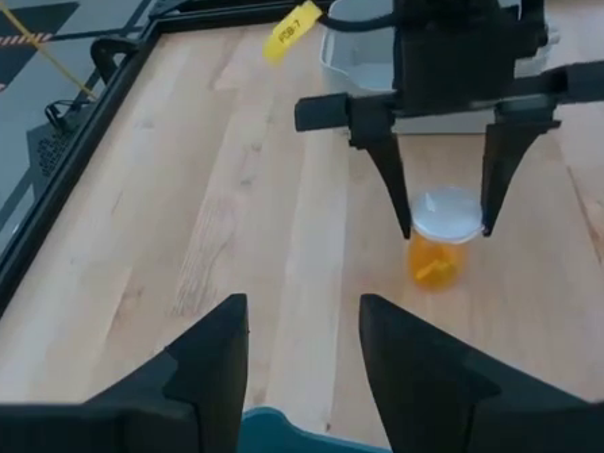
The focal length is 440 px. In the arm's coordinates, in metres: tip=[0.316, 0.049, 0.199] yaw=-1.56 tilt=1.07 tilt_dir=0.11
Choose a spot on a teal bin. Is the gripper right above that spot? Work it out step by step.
Teal bin: pixel (284, 452)
Going straight down, the gripper lands: below the picture
Gap right in the picture ≈ -0.031 m
Gap up in the picture ≈ 0.014 m
Picture right, in the arm's axes = (cos(yaw), sin(yaw)) = (cos(-1.56), sin(-1.56)) = (0.011, -1.000)
Picture up, in the arm's axes = (-sin(yaw), cos(yaw)) = (1.000, 0.011)
Move = gap right · picture right + gap up · picture up = -0.031 · (0.011, -1.000) + 0.014 · (1.000, 0.011) = (0.014, 0.031) m
Target = tip + move = (0.316, 0.049) + (0.014, 0.031) = (0.330, 0.080) m
Distance to move = √(0.014² + 0.031²) = 0.034 m
Lined up (within 0.02 m)? 0.034 ≥ 0.02, so no
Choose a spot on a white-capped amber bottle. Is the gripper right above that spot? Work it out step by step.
White-capped amber bottle: pixel (446, 208)
Going straight down, the gripper lands: below the picture
Gap right in the picture ≈ 0.087 m
Gap up in the picture ≈ 0.146 m
Picture right, in the arm's axes = (cos(yaw), sin(yaw)) = (cos(-1.56), sin(-1.56)) = (0.011, -1.000)
Picture up, in the arm's axes = (-sin(yaw), cos(yaw)) = (1.000, 0.011)
Move = gap right · picture right + gap up · picture up = 0.087 · (0.011, -1.000) + 0.146 · (1.000, 0.011) = (0.147, -0.085) m
Target = tip + move = (0.316, 0.049) + (0.147, -0.085) = (0.463, -0.036) m
Distance to move = √(0.147² + (-0.085)²) = 0.170 m
Lined up (within 0.02 m)? 0.170 ≥ 0.02, so no
